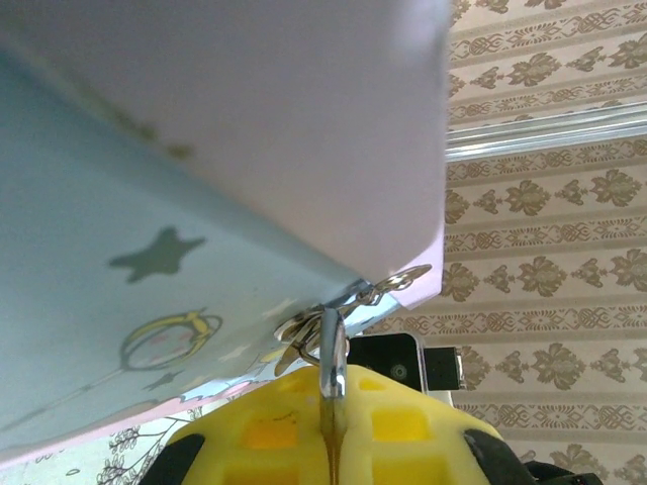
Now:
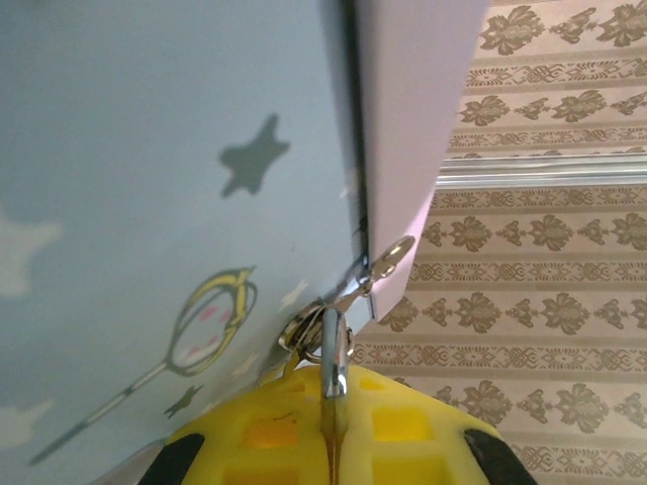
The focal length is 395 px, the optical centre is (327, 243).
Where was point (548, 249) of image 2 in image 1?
[613, 205]
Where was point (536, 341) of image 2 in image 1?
[607, 300]
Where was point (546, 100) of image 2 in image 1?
[601, 49]
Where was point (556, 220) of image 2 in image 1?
[621, 174]
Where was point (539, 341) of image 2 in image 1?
[610, 300]
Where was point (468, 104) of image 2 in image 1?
[515, 65]
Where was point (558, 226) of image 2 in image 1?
[623, 180]
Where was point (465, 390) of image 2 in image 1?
[535, 354]
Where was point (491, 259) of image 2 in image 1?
[552, 221]
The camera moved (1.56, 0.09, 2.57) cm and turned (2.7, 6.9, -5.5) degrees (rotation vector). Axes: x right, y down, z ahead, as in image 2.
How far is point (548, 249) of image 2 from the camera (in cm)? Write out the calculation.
Match in image 1: (613, 205)
Lens distortion: small
Corrected for the turn = (613, 205) rotated by (-2.7, -6.9, 5.5) degrees = (547, 249)
Disparity in x = 547 - 548 = -1 px, too small to triangulate
Depth ≈ 67.4 cm
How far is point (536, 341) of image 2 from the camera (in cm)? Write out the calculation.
Match in image 1: (607, 300)
Lens distortion: small
Corrected for the turn = (607, 300) rotated by (-2.7, -6.9, 5.5) degrees = (536, 337)
Disparity in y = 337 - 341 = -4 px, too small to triangulate
Depth ≈ 62.2 cm
